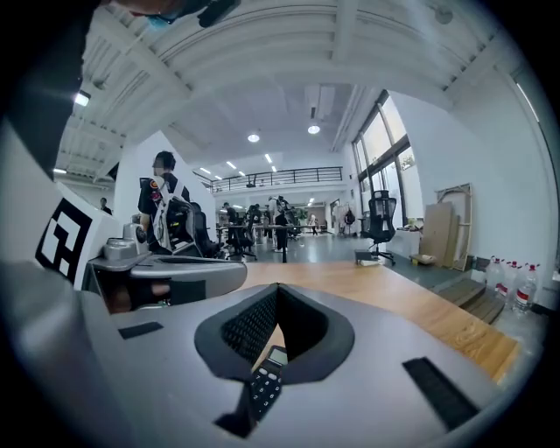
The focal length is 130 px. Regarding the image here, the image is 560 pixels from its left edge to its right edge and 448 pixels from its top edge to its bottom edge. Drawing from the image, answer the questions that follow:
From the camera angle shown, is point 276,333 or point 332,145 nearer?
point 276,333

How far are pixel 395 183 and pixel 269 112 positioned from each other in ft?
16.181

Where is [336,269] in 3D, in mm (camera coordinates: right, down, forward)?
(356, 307, 762)

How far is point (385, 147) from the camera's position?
2.989 metres

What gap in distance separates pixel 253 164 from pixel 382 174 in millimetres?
5853

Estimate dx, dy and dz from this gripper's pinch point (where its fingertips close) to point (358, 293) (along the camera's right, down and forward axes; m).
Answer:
(0.333, 0.248, 0.353)

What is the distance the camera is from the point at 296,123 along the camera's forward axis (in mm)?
4901

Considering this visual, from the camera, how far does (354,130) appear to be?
434.7 centimetres

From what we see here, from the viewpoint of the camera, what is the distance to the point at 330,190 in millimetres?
6123

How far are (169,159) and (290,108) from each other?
5086 mm

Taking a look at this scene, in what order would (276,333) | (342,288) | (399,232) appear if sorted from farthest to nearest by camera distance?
(399,232), (342,288), (276,333)

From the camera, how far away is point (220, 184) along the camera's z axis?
6.958m

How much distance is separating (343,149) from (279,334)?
724.7 cm

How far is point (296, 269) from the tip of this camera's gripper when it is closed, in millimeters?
783

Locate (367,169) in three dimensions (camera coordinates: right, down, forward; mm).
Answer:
(3162, -1840, 4044)

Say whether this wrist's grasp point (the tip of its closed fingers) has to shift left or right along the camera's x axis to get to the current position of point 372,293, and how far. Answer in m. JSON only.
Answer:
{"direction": "right", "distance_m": 0.389}

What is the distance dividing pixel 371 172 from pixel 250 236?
14.689ft

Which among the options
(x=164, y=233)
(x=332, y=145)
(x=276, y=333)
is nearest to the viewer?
(x=276, y=333)

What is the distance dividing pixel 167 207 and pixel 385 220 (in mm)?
2695

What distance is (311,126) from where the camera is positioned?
4.950 metres

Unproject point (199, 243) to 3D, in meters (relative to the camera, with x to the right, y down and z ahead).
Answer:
(-1.204, 0.344, 1.796)

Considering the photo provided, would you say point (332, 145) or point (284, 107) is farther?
point (332, 145)

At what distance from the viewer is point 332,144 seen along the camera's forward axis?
581.2 centimetres

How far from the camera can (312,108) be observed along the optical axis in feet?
12.245

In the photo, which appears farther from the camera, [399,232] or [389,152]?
[389,152]

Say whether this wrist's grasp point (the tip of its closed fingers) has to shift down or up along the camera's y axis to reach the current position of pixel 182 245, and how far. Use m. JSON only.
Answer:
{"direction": "down", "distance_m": 0.151}

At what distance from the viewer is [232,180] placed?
22.843 feet
